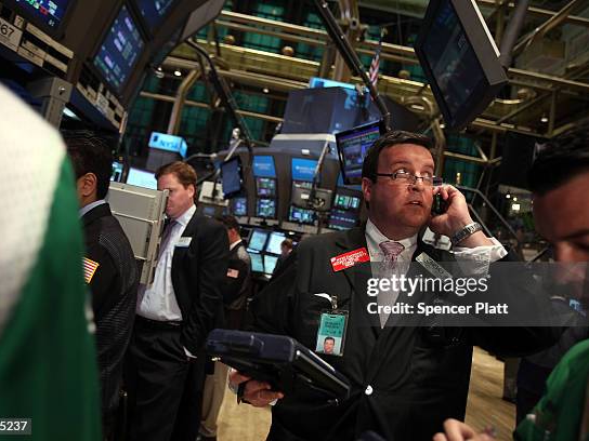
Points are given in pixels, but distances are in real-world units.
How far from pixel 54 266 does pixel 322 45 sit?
1462 centimetres

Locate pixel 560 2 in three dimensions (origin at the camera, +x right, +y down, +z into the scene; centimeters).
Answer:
(515, -422, 954)

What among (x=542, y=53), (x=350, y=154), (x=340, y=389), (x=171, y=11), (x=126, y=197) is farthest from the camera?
(x=542, y=53)

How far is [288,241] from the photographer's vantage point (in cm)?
873

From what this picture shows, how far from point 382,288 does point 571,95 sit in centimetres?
1151

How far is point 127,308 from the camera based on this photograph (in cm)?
203

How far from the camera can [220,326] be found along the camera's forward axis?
3543 mm

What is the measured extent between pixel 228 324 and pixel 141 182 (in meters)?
3.38

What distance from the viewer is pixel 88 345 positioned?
392 millimetres

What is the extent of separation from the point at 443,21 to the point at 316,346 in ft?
8.11

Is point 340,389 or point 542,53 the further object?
point 542,53

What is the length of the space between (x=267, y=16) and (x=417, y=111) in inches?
300

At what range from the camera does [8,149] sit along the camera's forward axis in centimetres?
35

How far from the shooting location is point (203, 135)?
1988cm

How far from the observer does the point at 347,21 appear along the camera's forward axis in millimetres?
10805

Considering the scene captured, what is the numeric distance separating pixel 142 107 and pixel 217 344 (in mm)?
20150

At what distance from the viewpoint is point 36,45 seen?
2629 millimetres

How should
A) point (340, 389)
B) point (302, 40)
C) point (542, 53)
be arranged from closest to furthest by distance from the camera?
1. point (340, 389)
2. point (542, 53)
3. point (302, 40)

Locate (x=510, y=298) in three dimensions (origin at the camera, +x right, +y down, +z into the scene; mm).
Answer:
(721, 262, 1645)

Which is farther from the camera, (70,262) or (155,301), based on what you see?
(155,301)

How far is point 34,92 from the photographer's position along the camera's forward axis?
111 inches

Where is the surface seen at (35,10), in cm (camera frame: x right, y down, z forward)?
(-135, -110, 257)

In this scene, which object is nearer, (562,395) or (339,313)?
(562,395)
